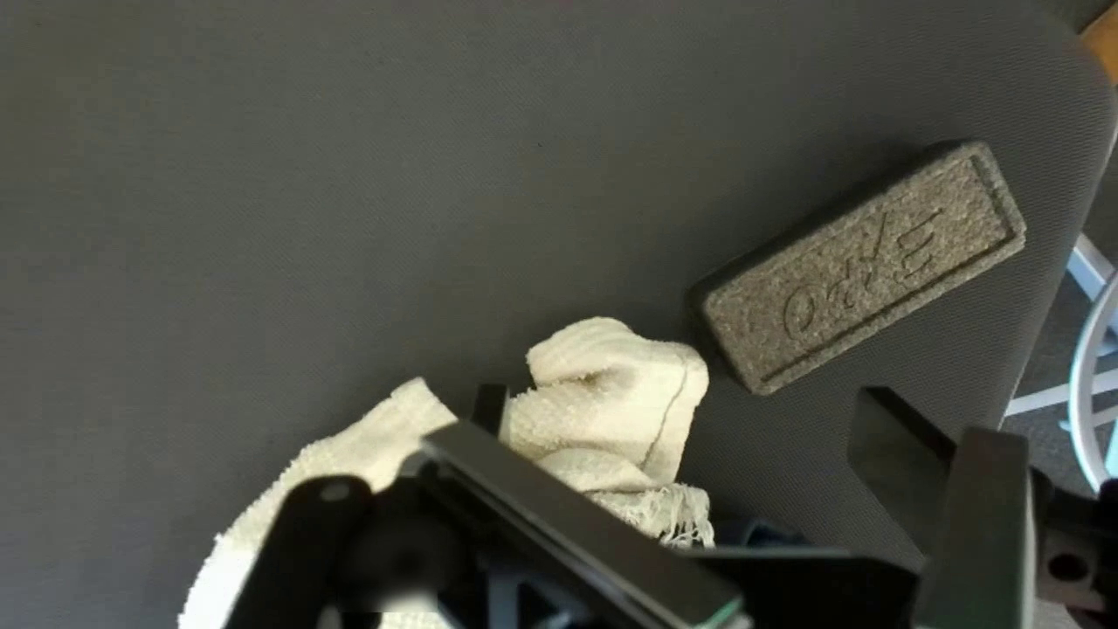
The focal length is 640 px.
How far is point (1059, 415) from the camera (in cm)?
110.3
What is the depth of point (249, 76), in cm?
23.9
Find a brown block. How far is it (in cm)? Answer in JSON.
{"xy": [860, 271], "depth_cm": 25.6}
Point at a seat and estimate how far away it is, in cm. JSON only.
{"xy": [349, 210], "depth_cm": 25.1}
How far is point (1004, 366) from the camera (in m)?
0.288
